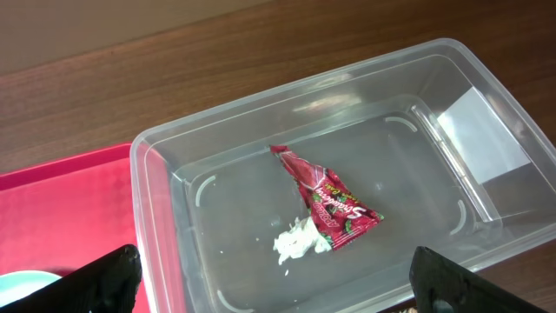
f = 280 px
If you stretched a string from the tissue seen at (295, 243) straight to the spot at pixel (287, 183), how long would it be? Report lengths in cm. Answer in a sentence. Write "None" for anything that's not in the picture.
It comes to 7.1 centimeters.
Find the wrapper. Give the pixel, then the depth in cm. Write "None" for anything that's not in the picture.
(330, 204), 26.5 centimeters
